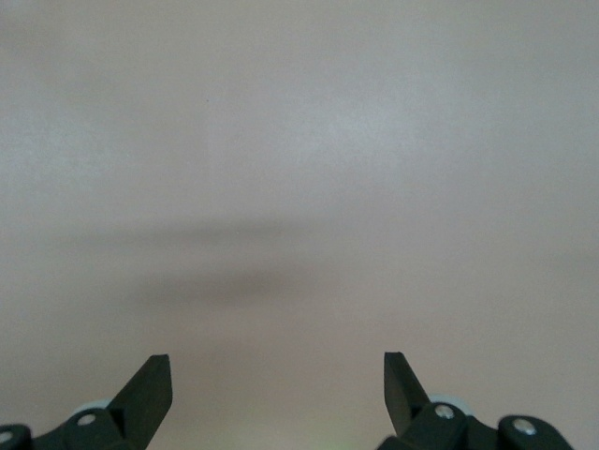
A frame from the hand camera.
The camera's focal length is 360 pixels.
Q: How far is pixel (466,420) from me, looking through this camera, in mm? Leave out the unit.
A: 98
Q: How far is pixel (120,341) from me, looking through this camera, in mm? Leave out the unit.
A: 636
Q: How far is pixel (506,36) from me, looking through this camera, in mm? Leave out the unit.
A: 553
Q: How far is pixel (126,290) from me, looking through this camera, in mm? Leave out the unit.
A: 622
Q: How far is pixel (144,172) from me, looking through this camera, in mm? Leave out the unit.
A: 590
